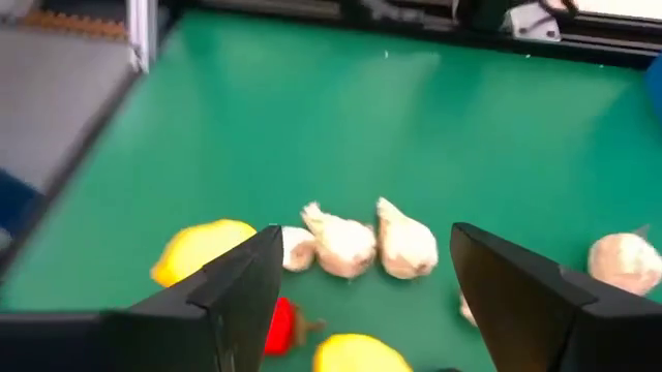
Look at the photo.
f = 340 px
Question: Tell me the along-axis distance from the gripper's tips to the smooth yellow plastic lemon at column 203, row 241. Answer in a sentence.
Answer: The forward offset of the smooth yellow plastic lemon at column 203, row 241 from the gripper's fingertips along the approach axis is 9.5 centimetres.

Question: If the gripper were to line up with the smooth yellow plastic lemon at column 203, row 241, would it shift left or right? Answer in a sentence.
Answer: To grasp the smooth yellow plastic lemon at column 203, row 241, the jaws have to slide left.

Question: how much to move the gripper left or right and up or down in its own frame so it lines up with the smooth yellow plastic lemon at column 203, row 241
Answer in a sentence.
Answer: The in-plane displacement from the gripper axis to the smooth yellow plastic lemon at column 203, row 241 amounts to 9.3 centimetres to the left and 5.3 centimetres down.

